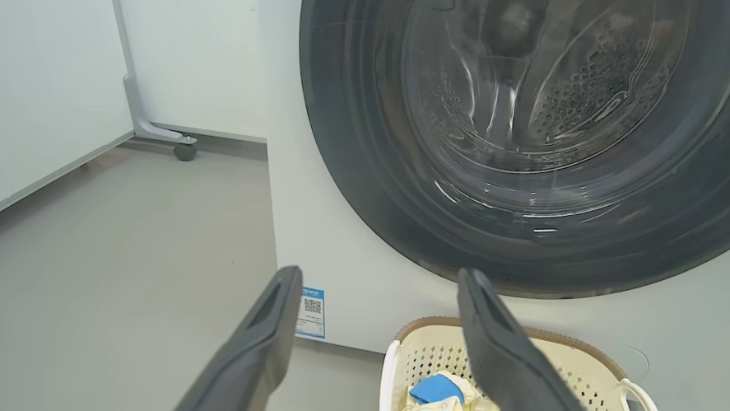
Is the gap between the camera and the door at pixel x=362, y=141 smaller than 12 inches? Write 1 for yes and 0 for no. -> 0
Looking at this photo, would you say the point at x=139, y=119 is nearer to the camera than the point at x=522, y=207? Write 1 for yes and 0 for no. -> 0
The basket at pixel x=592, y=350: more than 10 inches from the lens or not? Write 1 for yes and 0 for no. -> 1
What's the 3D distance the point at x=522, y=207 to the basket at pixel x=592, y=350? I need it in inches. -> 8.3
How far away from the viewer does the point at x=426, y=161 sit? I need it in inches. -> 17.3
Out of the point at x=694, y=279 and the point at x=669, y=187, which one is the farther away? -> point at x=694, y=279
Which one is more distant from the lens: the point at x=487, y=108 or the point at x=561, y=19? -> point at x=487, y=108
